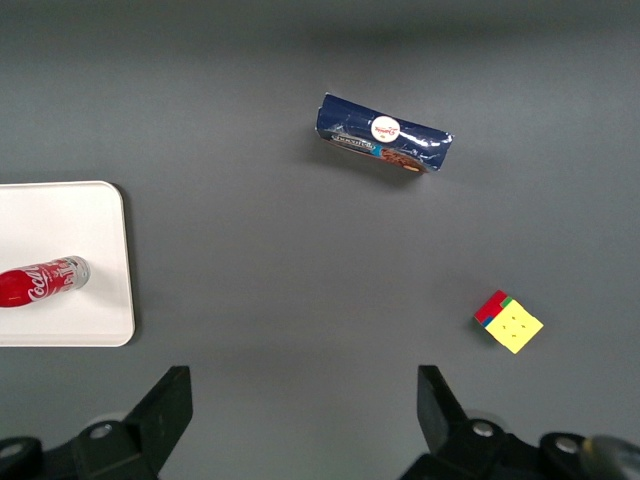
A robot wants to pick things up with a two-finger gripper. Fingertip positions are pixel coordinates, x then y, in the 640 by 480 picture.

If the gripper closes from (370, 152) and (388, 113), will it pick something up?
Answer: Yes

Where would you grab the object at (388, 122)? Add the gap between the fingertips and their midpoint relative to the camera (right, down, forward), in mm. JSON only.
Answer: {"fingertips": [[373, 156], [389, 111]], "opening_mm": 57, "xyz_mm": [69, -129, 467]}

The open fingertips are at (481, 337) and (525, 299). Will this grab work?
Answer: Yes

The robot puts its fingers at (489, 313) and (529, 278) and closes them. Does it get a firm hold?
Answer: No

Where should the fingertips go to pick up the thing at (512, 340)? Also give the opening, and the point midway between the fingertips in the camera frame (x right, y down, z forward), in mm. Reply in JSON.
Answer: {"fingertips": [[490, 345], [523, 294]], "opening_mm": 89, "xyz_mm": [265, 117, 559]}

